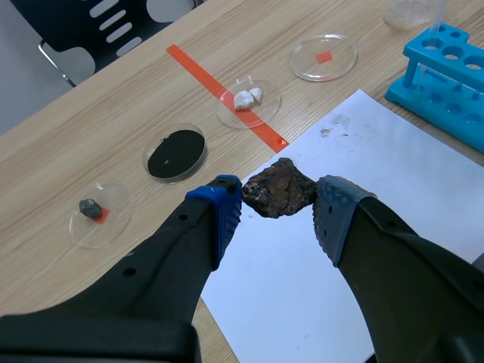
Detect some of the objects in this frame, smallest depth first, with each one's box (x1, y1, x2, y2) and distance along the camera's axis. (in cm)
1. white paper sheet: [203, 91, 484, 363], 27.8 cm
2. clear test tube: [417, 0, 448, 88], 29.4 cm
3. blue test tube rack: [386, 24, 484, 152], 33.3 cm
4. dark gray rock: [79, 199, 102, 219], 35.8 cm
5. red tape strip: [166, 45, 289, 153], 37.3 cm
6. clear petri dish: [69, 182, 133, 249], 38.0 cm
7. clear petri dish: [142, 123, 207, 183], 39.2 cm
8. white stone: [234, 91, 254, 110], 39.7 cm
9. clear petri dish: [217, 76, 282, 129], 39.9 cm
10. white stone: [250, 88, 262, 104], 40.0 cm
11. clear petri dish: [290, 34, 358, 82], 42.0 cm
12. black chair: [11, 0, 171, 87], 98.7 cm

